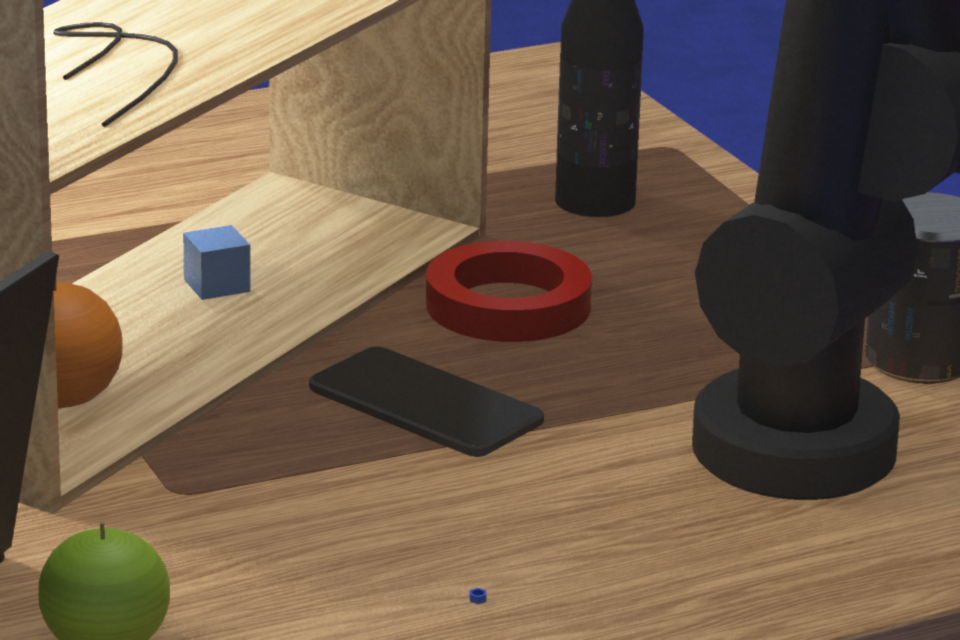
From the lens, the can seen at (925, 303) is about 2.2 m away.
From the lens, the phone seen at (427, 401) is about 2.2 m away.
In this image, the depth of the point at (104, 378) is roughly 2.1 m.
